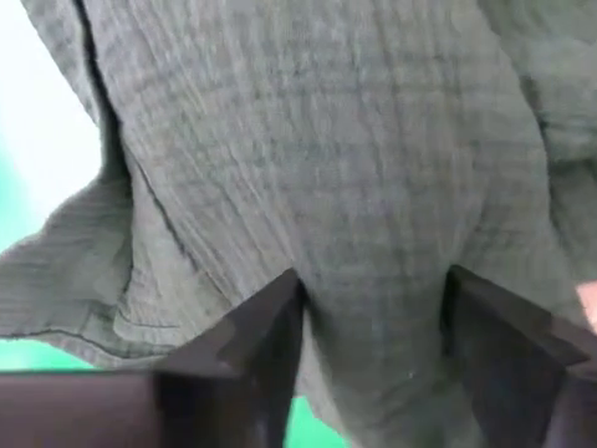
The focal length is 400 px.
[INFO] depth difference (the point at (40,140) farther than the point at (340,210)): 13 cm
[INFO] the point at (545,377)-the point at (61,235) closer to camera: The point at (545,377)
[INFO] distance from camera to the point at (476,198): 10 cm
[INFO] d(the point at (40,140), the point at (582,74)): 25 cm
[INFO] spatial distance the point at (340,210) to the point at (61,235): 12 cm
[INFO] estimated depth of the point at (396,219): 9 cm
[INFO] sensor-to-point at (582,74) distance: 9 cm
